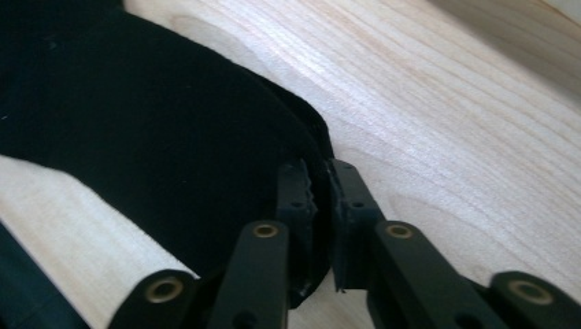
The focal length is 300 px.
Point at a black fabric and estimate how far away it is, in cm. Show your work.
Pixel: (132, 111)
Edge pixels: (104, 198), (197, 45)
Size in the image = √((197 - 104)² + (198 - 45)²) = 179 px
Physical size ≈ 7.9 cm
Depth = focal length × physical size / size in the image = 300 × 7.9 / 179 = 13.2 cm
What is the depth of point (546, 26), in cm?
11.2
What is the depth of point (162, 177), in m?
0.123
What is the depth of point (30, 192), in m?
0.145
